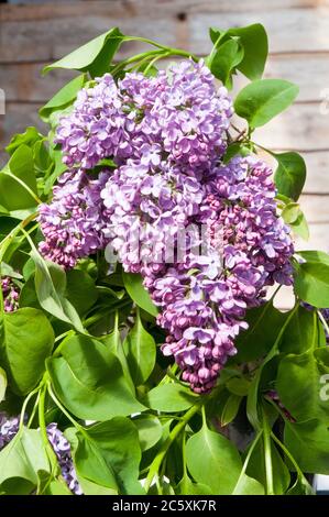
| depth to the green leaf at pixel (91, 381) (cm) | 91 |
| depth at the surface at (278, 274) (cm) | 92 |
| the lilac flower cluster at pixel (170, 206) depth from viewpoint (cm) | 89 |
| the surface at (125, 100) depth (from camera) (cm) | 92 |
